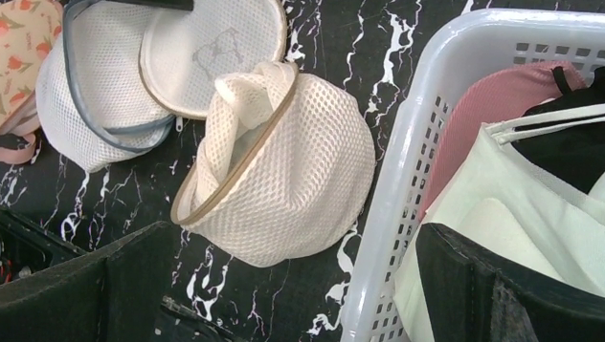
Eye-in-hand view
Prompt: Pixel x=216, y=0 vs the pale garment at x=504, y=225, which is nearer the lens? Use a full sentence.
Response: Checking pixel x=216, y=0 against the pale garment at x=504, y=225, the one with less depth is the pale garment at x=504, y=225.

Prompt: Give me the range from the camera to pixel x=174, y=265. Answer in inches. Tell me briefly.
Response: The camera sees pixel x=174, y=265 at a depth of 17.2 inches.

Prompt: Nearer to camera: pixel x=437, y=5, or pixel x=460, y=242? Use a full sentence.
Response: When pixel x=437, y=5 and pixel x=460, y=242 are compared by distance to the camera, the closer is pixel x=460, y=242.

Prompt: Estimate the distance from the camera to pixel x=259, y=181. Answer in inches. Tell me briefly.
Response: Looking through the camera, pixel x=259, y=181 is about 10.4 inches away.

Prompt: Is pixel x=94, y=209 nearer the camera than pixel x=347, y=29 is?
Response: no

